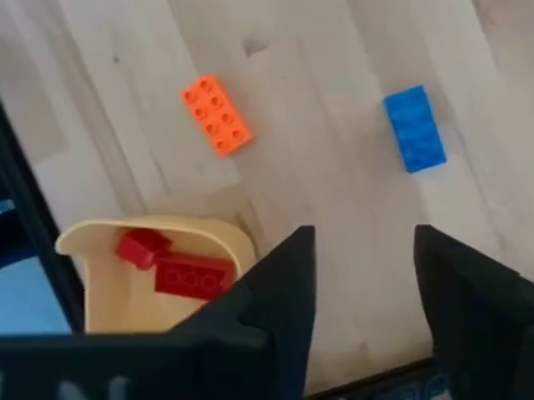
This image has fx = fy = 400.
Input: In terms of horizontal position, is the gripper to the right of the yellow bin near <126, 307>?
[1] Yes [2] No
Output: [1] Yes
Input: is the blue block near <408, 108> on the left or right of the robot's hand in this shot?
[1] left [2] right
Output: [2] right
Input: Picture-wise, does getting the yellow bin near <126, 307> to the blue block near <408, 108> require moving it down or up?
[1] up [2] down
Output: [1] up
